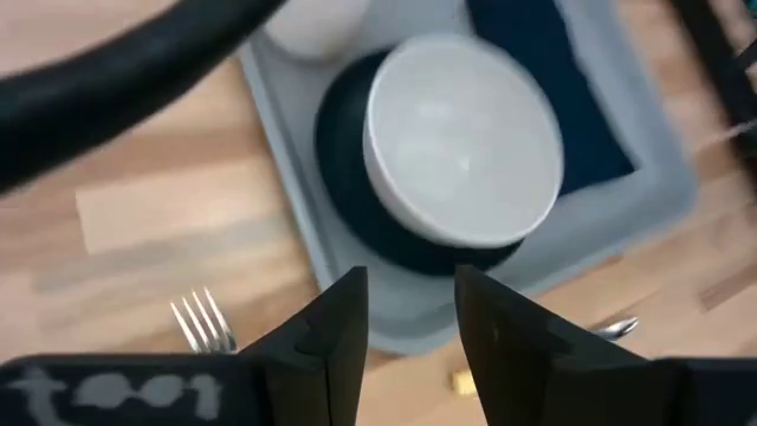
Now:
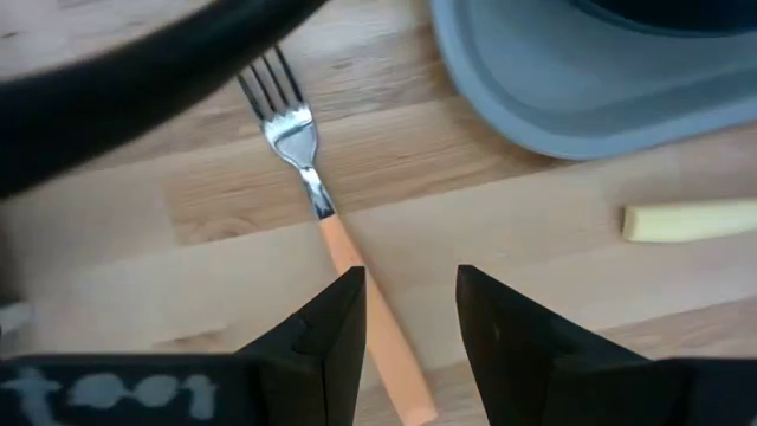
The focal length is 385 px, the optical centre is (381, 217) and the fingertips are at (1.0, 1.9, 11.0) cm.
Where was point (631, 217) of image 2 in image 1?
[456, 380]
